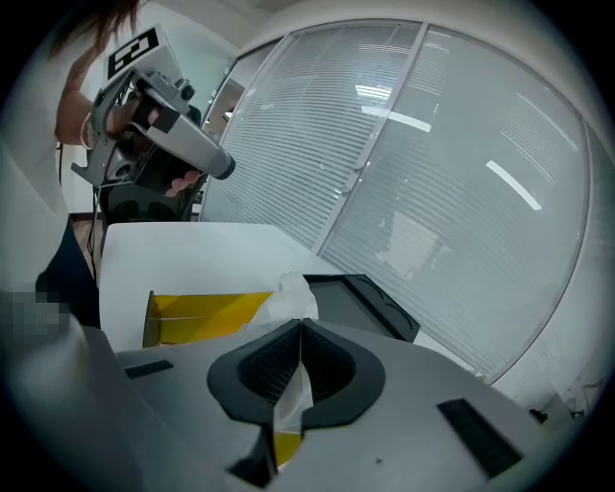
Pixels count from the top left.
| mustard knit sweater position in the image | no mustard knit sweater visible |
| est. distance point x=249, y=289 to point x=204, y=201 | 116 cm |
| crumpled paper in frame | Y |
